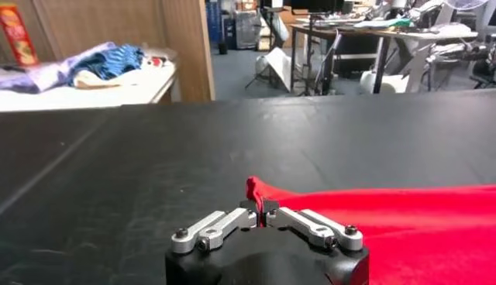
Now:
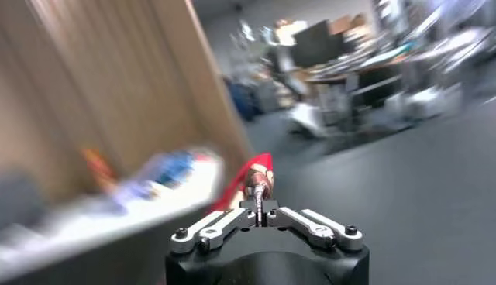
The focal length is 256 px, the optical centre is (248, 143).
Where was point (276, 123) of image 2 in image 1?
[246, 62]
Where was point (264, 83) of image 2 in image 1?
[245, 13]
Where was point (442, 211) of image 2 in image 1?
[413, 179]
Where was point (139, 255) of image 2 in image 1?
[36, 144]
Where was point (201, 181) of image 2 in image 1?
[147, 85]
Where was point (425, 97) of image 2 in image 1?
[396, 82]
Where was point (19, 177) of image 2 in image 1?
out of view
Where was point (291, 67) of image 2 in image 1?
[283, 6]
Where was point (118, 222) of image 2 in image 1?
[25, 103]
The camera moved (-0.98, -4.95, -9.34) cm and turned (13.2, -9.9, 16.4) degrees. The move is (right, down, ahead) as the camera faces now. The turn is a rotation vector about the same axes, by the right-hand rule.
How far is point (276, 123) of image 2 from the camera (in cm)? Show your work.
Match in image 1: (246, 62)
Lens distortion: small
With the camera's turn undone = (246, 62) rotated by (-13.2, 9.9, -16.4) degrees = (275, 120)
Disparity in y = 120 - 123 = -3 px, too small to triangulate
Estimated depth ≈ 496.6 cm
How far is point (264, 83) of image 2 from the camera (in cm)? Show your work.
Match in image 1: (245, 13)
Lens distortion: small
With the camera's turn undone = (245, 13) rotated by (-13.2, 9.9, -16.4) degrees = (262, 79)
Disparity in y = 79 - 83 = -4 px, too small to triangulate
Estimated depth ≈ 599.5 cm
